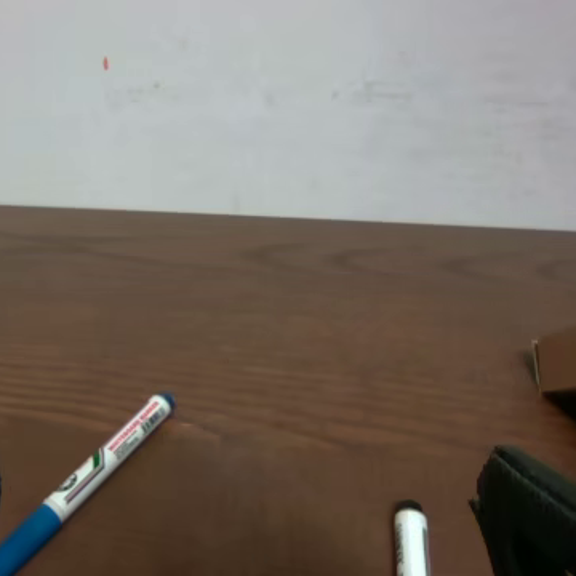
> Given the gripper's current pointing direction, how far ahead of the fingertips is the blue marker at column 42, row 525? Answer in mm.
I'd say 110 mm.
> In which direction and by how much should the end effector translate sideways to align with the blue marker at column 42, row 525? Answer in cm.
9.6 cm left, more or less.
